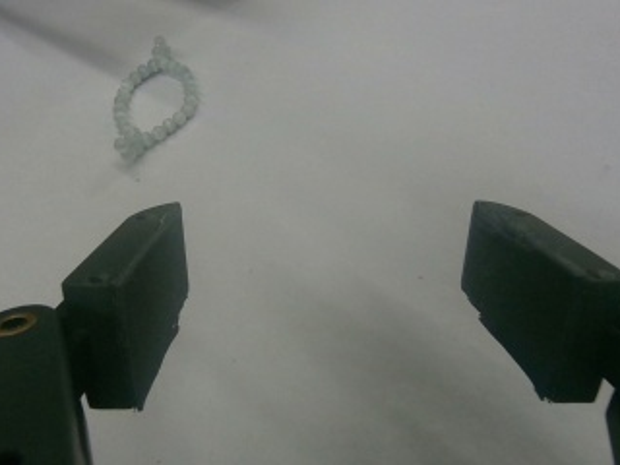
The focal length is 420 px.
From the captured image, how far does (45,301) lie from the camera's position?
0.14m

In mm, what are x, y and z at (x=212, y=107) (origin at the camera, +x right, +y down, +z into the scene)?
(-45, -57, 191)

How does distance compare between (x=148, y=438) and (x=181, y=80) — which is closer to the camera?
(x=148, y=438)

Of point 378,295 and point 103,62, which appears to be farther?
point 103,62

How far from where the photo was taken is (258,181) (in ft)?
0.55

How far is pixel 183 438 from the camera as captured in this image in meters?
0.12

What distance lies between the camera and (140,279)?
0.07 metres

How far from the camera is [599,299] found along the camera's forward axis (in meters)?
0.07

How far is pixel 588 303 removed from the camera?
0.231 ft

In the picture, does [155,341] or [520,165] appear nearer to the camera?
[155,341]

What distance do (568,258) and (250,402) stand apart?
0.297ft

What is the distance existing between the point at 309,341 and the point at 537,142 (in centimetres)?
11.9

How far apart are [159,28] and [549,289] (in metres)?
0.23

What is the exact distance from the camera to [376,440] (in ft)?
0.38

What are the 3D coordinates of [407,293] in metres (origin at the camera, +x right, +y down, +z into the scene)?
(0.032, 0.020, 0.138)

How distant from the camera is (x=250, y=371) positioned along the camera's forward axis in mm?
127

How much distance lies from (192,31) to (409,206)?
156mm

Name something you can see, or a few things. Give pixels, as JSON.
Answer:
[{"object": "bracelet", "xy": [155, 95]}]
